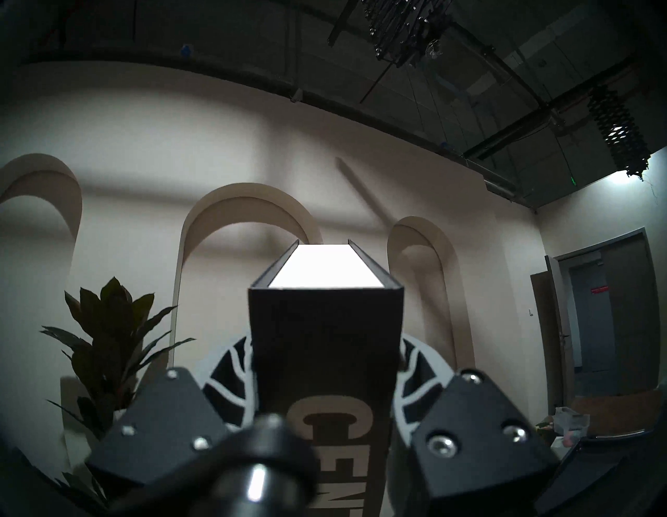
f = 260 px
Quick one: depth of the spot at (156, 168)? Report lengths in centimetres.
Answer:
That's 124.4 centimetres.
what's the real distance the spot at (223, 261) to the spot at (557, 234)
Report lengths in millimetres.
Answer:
~4568 millimetres
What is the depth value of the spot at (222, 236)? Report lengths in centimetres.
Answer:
Its depth is about 149.9 centimetres.
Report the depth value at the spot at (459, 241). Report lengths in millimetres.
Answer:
Approximately 2205 millimetres.
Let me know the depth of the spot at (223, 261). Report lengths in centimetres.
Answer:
Roughly 146.0 centimetres.
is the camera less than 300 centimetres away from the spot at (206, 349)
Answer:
Yes.
